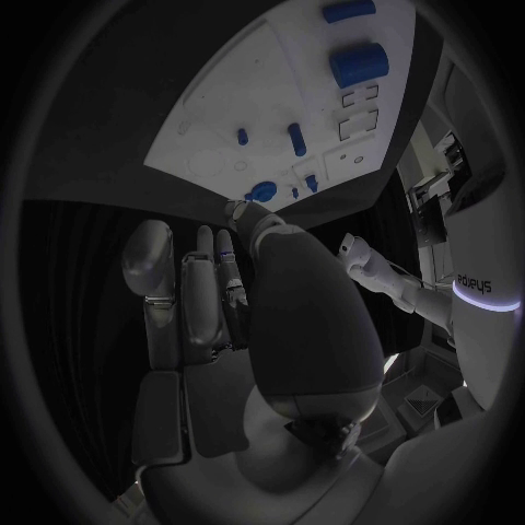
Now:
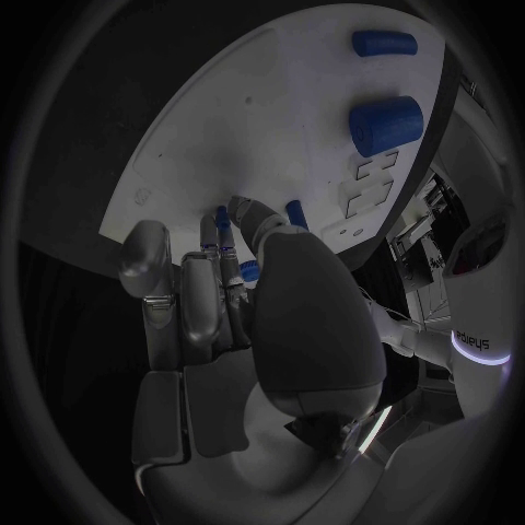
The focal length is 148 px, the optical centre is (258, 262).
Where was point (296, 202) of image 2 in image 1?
[296, 126]
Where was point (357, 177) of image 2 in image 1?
[343, 105]
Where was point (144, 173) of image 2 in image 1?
[191, 108]
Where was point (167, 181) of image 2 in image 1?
[206, 112]
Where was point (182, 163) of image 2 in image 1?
[216, 100]
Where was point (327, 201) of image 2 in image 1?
[323, 127]
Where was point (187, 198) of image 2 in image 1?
[218, 124]
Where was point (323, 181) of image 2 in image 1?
[316, 109]
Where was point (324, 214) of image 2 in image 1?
[323, 138]
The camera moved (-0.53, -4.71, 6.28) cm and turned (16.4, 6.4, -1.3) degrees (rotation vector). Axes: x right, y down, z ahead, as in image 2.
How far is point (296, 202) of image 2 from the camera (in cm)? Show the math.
Same point in image 1: (296, 126)
Lens distortion: too large to triangulate
Depth by eye ~ 14.2 cm
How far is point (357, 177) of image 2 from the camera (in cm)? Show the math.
Same point in image 1: (343, 105)
Lens distortion: too large to triangulate
Depth by eye ~ 12.7 cm
